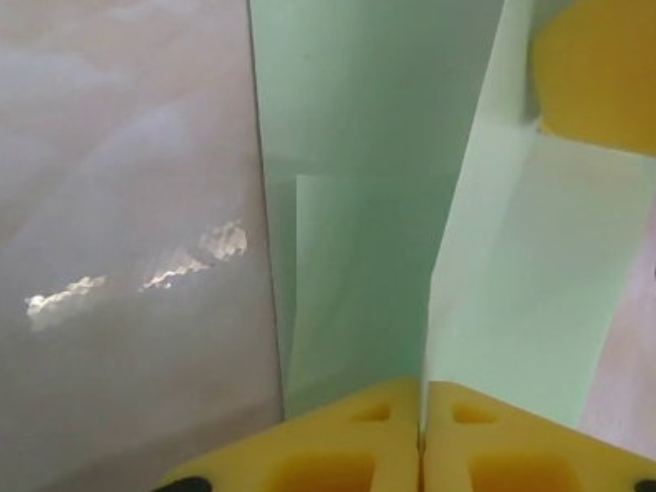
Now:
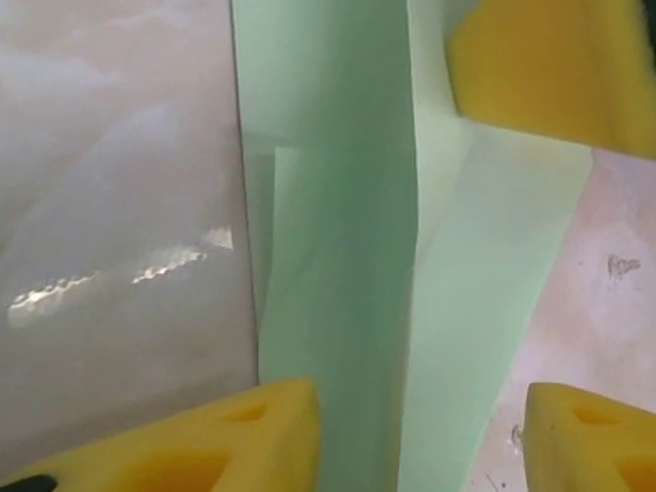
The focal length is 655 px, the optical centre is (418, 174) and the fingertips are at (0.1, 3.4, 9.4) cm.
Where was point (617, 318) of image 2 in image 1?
out of view
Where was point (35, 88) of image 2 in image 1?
[23, 89]
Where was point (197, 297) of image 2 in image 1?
[214, 324]
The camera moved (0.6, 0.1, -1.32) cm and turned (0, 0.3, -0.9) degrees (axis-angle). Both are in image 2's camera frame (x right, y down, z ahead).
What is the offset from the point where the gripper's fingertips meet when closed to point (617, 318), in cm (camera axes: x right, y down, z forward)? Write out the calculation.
In image 1: out of view, so can't triangulate
Depth ≈ 16.3 cm
Right of the camera = (x - centre x) · depth / focal length = (617 - 418) · 16.3 / 655 = 5.0 cm
Down from the camera = (y - centre y) · depth / focal length = (318 - 174) · 16.3 / 655 = 3.6 cm
Offset = (right, down, depth) - fingertips = (5.0, 3.6, 16.3) - (0.1, 3.4, 9.4) = (4.9, 0.2, 6.9) cm
If I closed now, would that point be between the fingertips? no
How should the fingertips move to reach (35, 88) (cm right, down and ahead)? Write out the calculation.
In image 1: (23, 89)
Lens distortion: small
Corrected for the turn = (23, 89) rotated by (0, -0.3, 0.9) degrees = (20, 82)
Shift in x = 20 - 35 = -15 px
Pixels from centre = 20 - 418 = -398 px
Depth = (focal length · move right - pixels from centre · move ahead) / shift = (655 · 0.6 - (-398) · (-1.32)) / (-15) = (393 - 525.36) / (-15) = -132.36 / (-15) = 8.8 cm
Right of the camera = (x - centre x) · depth / focal length = (35 - 418) · 8.8 / 655 = -5.1 cm
Down from the camera = (y - centre y) · depth / focal length = (88 - 174) · 8.8 / 655 = -1.2 cm
Offset = (right, down, depth) - fingertips = (-5.1, -1.2, 8.8) - (0.1, 3.4, 9.4) = (-5.2, -4.6, -0.6) cm
If I closed now, would that point be between the fingertips? no
